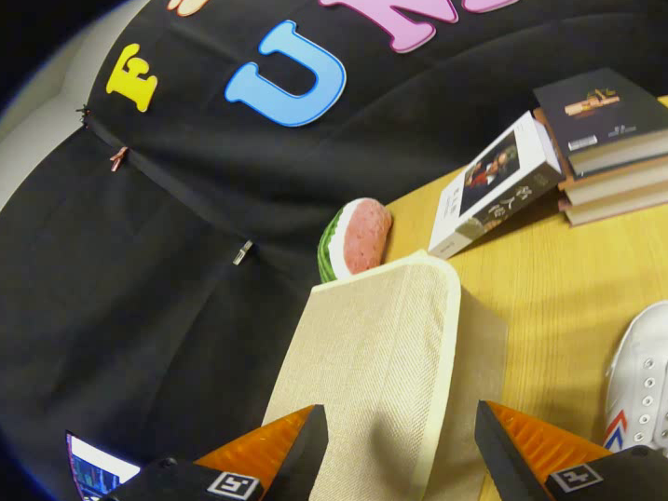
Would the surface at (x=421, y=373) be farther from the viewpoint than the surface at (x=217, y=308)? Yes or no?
no
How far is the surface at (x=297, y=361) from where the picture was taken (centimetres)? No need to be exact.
Its depth is about 28cm.
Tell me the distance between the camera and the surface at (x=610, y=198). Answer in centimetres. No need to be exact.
Its depth is about 25cm.
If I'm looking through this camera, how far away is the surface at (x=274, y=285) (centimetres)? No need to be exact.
Looks like 128cm.
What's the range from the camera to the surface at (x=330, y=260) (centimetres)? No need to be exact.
64cm or so.
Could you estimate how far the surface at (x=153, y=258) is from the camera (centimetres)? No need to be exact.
The surface at (x=153, y=258) sits about 105cm away.
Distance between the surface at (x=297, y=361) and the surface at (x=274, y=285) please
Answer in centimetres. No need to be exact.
Somewhere around 102cm.
